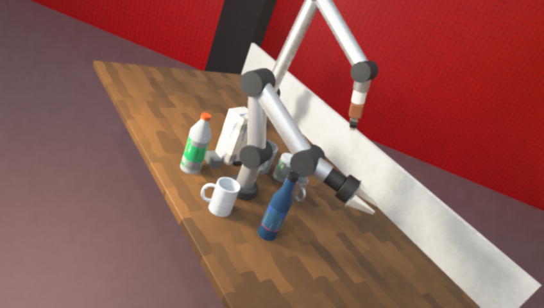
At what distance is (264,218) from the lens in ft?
3.891

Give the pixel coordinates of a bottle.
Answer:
(278, 209)

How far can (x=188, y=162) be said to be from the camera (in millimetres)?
1324

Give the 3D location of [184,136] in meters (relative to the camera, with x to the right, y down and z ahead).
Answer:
(-0.332, -0.064, 1.525)

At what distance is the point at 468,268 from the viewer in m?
1.317

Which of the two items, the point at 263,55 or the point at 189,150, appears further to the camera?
the point at 263,55

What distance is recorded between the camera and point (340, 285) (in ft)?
3.792

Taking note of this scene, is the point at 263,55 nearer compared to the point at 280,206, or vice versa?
the point at 280,206

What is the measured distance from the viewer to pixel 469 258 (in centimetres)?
131.2

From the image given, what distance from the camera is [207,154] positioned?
142.9 centimetres

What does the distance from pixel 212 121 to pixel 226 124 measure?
29.0 cm

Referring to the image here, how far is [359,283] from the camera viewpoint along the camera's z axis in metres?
1.189

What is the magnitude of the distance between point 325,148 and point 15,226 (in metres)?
1.391

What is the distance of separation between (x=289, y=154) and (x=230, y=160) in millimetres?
217

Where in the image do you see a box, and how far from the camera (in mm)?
(233, 135), 1416 mm

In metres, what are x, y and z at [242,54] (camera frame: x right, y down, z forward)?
(-0.207, -0.703, 2.855)

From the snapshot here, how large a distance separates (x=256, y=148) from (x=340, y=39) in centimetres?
52.4

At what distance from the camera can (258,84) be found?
3.811 ft

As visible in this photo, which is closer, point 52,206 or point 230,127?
point 230,127
